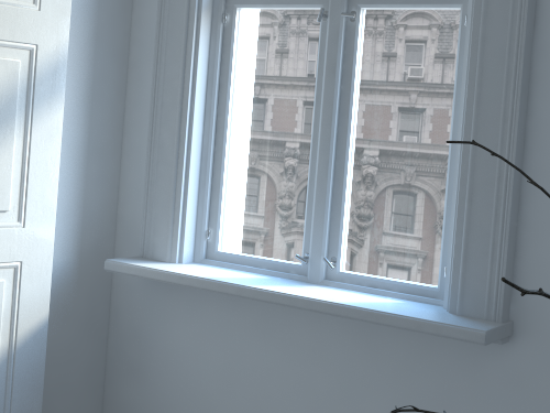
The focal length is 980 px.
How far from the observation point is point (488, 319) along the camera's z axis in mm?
2951

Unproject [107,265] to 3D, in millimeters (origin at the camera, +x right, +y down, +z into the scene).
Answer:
(-608, 214, 3559)

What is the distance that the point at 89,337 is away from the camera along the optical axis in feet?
12.4

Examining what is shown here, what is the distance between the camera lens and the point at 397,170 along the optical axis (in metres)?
3.26

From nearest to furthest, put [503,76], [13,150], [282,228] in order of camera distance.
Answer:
1. [503,76]
2. [13,150]
3. [282,228]

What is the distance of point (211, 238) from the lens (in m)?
3.66

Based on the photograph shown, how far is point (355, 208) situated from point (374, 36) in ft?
1.93

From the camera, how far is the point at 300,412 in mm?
3400

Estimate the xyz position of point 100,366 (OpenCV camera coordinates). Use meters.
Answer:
(-0.68, 0.62, 3.86)

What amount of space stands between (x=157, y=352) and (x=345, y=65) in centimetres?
131

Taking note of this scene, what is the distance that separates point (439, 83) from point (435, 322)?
0.80m

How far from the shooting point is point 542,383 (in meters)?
2.93

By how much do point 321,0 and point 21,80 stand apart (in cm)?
106

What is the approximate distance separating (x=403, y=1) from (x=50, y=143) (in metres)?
1.27

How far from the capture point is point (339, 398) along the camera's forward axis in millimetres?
3315

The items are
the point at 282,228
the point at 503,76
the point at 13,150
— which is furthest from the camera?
the point at 282,228

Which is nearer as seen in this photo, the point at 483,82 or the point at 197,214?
the point at 483,82

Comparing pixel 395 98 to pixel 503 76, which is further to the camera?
pixel 395 98

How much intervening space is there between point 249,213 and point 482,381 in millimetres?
1055

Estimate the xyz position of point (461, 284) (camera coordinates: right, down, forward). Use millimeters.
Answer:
(569, 237, 2990)

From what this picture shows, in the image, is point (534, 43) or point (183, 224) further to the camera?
point (183, 224)

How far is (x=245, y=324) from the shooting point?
138 inches

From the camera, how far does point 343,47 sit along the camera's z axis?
3.32 metres
